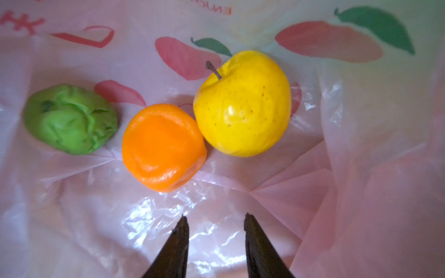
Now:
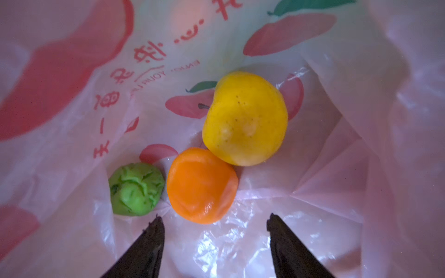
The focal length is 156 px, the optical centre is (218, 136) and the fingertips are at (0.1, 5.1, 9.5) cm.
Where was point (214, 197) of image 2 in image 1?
[180, 167]
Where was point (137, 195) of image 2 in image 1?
[77, 128]
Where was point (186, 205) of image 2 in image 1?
[142, 163]
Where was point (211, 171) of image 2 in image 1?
[186, 139]
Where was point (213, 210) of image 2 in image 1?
[172, 180]
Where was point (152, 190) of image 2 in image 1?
[99, 130]
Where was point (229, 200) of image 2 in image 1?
[189, 176]
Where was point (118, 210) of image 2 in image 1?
[39, 134]
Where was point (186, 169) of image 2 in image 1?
[158, 125]
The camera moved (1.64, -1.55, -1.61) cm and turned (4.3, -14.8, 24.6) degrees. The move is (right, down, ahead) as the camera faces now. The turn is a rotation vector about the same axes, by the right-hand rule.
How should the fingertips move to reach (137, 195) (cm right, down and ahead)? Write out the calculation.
Same point in image 1: (77, 128)
Lens distortion: small, but non-square pixels can throw off triangulation
Depth ~ 18.8 cm
Right of the camera ~ -9.7 cm
Down from the camera ~ 6.7 cm
From the fingertips = (right, down, depth) - fingertips = (-9.7, 6.7, 18.8) - (0.1, 5.1, 9.5) = (-9.8, 1.6, 9.3) cm
Is that point where the fingertips would close? no
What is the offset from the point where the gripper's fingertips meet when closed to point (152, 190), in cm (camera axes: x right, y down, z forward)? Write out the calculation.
Same point in image 1: (99, 130)
Lens distortion: small, but non-square pixels can throw off triangulation
Depth ~ 20.0 cm
Right of the camera ~ -8.5 cm
Down from the camera ~ 6.5 cm
From the fingertips = (right, down, depth) - fingertips = (-8.5, 6.5, 20.0) - (0.1, 5.1, 9.5) = (-8.6, 1.4, 10.5) cm
Is that point where the fingertips would close? no
